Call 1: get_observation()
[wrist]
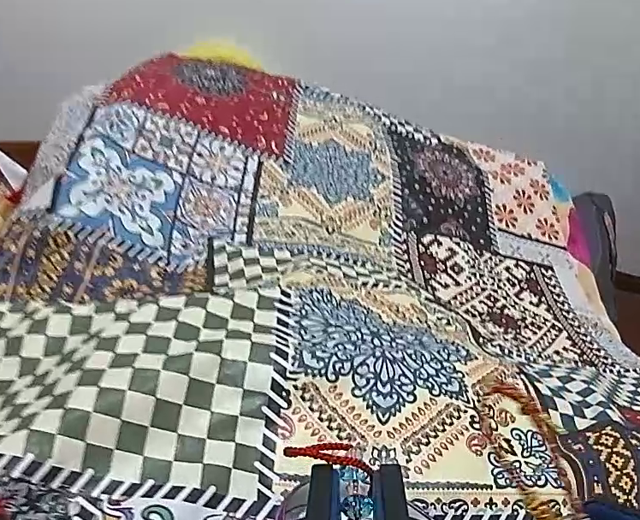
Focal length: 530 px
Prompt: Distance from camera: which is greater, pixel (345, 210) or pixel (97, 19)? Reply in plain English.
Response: Looks like pixel (97, 19).

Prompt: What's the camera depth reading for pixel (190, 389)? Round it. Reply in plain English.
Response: 10 inches or so.

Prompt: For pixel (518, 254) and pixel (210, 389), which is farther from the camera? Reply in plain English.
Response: Pixel (518, 254) is the more distant one.

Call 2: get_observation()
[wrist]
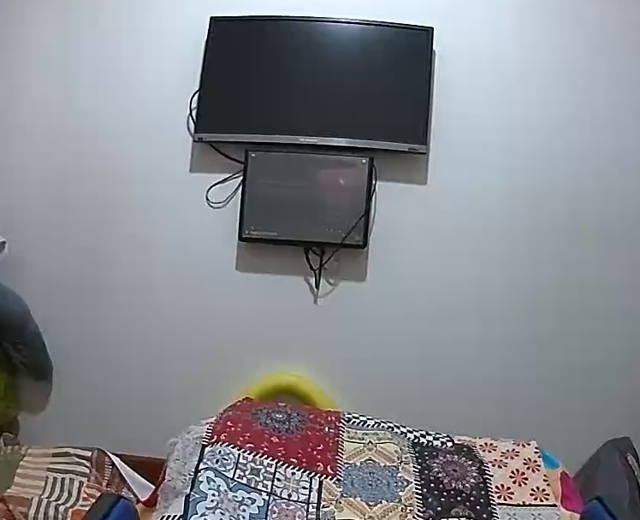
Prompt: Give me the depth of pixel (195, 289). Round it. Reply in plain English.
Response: It's about 67 inches away.

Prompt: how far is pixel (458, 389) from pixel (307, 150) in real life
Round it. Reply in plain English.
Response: The distance is about 36 inches.

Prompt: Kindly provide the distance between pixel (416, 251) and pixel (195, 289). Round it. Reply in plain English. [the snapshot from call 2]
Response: About 28 inches, straight-line.

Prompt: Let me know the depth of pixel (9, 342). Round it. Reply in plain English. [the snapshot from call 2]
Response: Approximately 60 inches.

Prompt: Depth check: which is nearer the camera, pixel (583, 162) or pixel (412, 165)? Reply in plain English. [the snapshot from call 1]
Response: Going with pixel (412, 165).

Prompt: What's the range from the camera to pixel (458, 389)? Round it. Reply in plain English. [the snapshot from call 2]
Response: 66 inches or so.

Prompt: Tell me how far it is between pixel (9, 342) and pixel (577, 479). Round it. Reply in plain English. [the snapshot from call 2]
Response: Approximately 80 inches.

